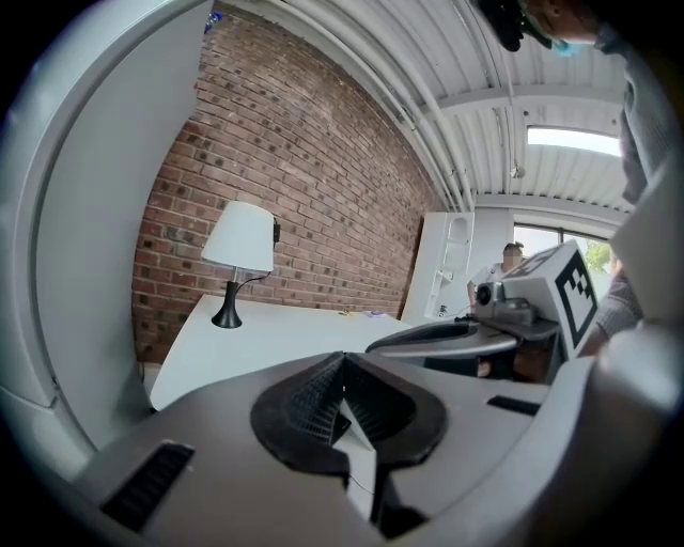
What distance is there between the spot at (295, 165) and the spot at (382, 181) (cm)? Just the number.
79.3
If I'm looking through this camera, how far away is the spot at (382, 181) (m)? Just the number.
1.256
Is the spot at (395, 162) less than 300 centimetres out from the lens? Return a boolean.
true
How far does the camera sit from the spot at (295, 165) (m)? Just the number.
0.776
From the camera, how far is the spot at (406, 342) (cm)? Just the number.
11.2
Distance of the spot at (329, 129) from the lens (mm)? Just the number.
848
